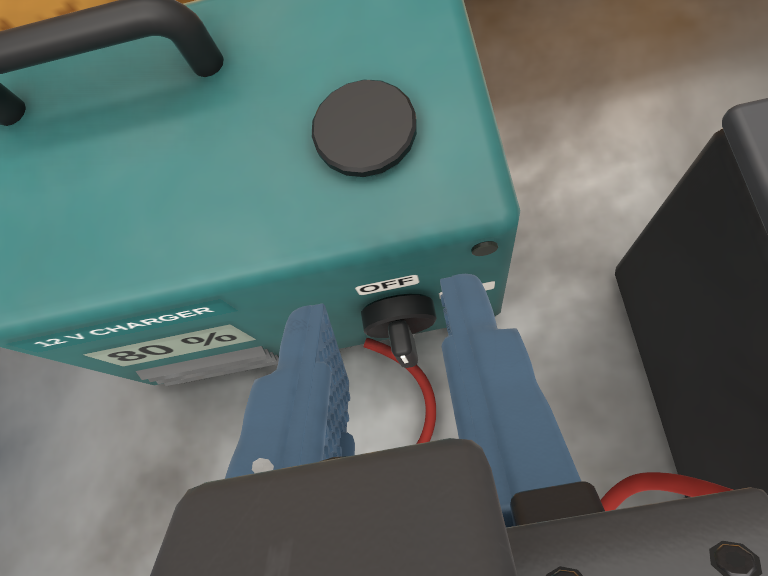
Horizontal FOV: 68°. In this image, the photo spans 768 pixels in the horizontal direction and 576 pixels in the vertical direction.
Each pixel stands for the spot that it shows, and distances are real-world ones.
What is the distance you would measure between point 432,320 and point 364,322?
0.03m

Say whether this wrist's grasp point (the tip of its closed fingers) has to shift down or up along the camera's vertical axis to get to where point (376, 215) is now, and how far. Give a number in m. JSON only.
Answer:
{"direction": "up", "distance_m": 0.039}

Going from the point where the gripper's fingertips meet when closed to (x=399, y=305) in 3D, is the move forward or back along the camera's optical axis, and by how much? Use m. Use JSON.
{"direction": "forward", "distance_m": 0.086}

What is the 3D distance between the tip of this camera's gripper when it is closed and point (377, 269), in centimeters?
6.2

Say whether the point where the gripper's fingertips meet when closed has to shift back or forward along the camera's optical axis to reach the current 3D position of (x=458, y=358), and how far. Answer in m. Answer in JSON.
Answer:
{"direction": "back", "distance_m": 0.040}

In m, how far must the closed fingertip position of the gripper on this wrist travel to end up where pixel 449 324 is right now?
0.03

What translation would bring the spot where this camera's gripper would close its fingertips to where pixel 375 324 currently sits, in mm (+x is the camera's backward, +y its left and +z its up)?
(-89, 6, -4)

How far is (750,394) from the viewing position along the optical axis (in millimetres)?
200

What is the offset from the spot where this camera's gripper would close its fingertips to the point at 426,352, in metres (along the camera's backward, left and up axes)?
(-0.171, -0.022, -0.025)

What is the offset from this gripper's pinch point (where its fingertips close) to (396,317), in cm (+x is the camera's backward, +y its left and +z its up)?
(-8.5, -0.3, 0.0)

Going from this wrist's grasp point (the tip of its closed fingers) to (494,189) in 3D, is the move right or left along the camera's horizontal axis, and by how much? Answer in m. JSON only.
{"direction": "right", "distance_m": 0.037}

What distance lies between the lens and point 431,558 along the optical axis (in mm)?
44

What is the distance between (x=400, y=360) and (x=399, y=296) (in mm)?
28

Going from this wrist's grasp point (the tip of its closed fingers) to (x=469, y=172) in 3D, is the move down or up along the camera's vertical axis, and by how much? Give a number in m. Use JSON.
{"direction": "up", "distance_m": 0.054}

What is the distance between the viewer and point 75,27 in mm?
205

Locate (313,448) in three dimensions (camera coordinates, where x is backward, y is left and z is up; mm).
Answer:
(-105, 13, -30)

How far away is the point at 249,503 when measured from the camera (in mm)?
53

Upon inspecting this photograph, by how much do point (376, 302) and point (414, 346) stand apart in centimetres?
2.9

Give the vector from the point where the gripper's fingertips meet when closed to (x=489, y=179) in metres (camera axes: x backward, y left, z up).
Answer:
(-0.045, -0.036, 0.051)

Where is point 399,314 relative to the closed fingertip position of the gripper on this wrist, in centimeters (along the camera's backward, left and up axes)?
(-8.5, -0.4, 0.1)
